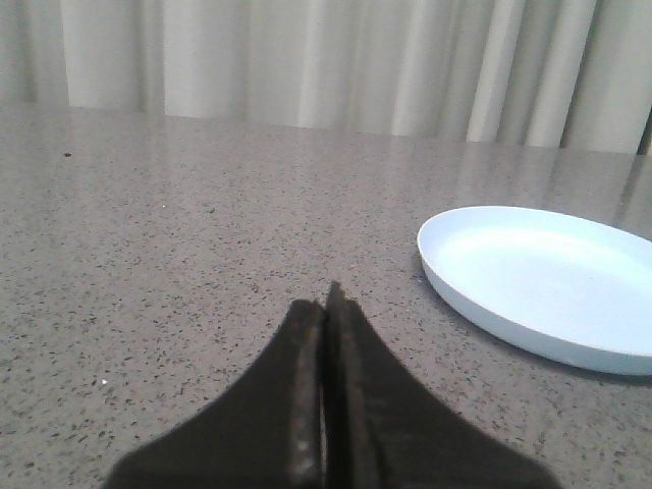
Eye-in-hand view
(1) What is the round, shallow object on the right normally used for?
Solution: Serving or holding food
(2) Range to the point at x=311, y=44?
Solution: 64.5 centimetres
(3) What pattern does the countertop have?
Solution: The countertop is covered in fine brown and grey speckles.
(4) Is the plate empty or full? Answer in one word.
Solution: Empty
(5) In terms of distance to the camera, which is greater: the plate at x=480, y=307 or the point at x=328, y=78?
Solution: the point at x=328, y=78
(6) camera to the point at x=433, y=419 distance pls
Solution: 7.1 centimetres
